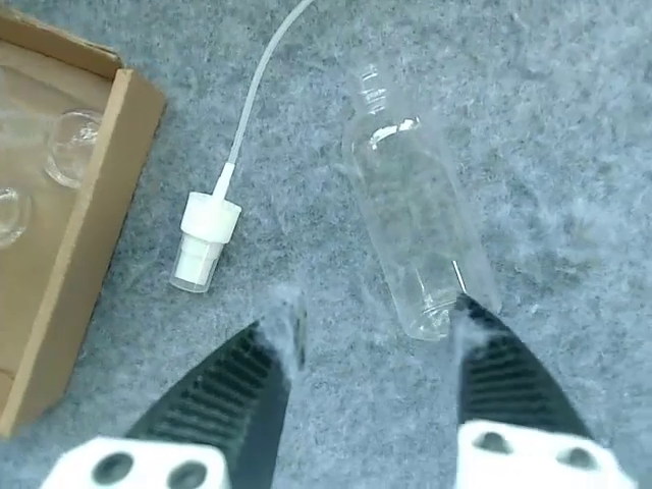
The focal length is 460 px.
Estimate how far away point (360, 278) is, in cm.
21.2
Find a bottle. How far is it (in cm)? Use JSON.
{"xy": [401, 173], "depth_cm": 20.8}
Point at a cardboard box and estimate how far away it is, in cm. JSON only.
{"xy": [66, 65], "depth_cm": 20.9}
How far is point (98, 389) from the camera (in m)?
0.221
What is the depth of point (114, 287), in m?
0.217
